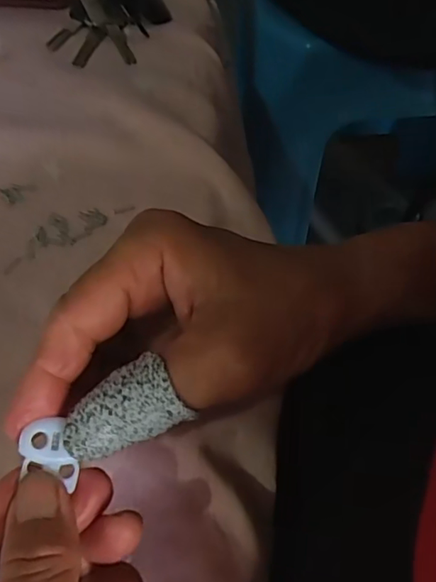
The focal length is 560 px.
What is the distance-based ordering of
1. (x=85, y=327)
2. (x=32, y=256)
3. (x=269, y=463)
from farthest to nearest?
(x=32, y=256) > (x=269, y=463) > (x=85, y=327)

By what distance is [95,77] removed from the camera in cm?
36.8

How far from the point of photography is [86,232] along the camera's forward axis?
1.014 feet

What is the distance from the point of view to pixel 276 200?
1.667ft

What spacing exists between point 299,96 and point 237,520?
34.2 centimetres

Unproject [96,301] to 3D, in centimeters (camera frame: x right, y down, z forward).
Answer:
(-4.2, 0.3, 19.2)

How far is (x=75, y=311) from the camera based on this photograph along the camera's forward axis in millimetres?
191

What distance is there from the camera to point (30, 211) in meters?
0.317

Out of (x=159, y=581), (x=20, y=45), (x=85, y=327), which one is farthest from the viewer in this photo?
(x=20, y=45)

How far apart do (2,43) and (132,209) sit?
192mm

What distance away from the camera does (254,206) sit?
1.070ft

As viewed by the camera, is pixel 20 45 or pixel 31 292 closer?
pixel 31 292

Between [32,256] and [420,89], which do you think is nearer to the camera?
[32,256]

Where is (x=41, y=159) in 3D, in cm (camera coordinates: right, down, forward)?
(-10.6, -7.9, 33.6)

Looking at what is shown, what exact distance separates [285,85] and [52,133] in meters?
0.202

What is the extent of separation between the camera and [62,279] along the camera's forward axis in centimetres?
29.2

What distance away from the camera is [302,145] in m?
0.489

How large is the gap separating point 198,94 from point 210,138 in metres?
0.041

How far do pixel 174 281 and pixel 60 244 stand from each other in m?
0.132

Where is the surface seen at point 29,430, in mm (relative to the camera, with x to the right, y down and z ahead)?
(-62, 46, 187)

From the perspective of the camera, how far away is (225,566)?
0.222m

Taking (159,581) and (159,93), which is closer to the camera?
(159,581)

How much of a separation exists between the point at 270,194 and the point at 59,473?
0.361 meters
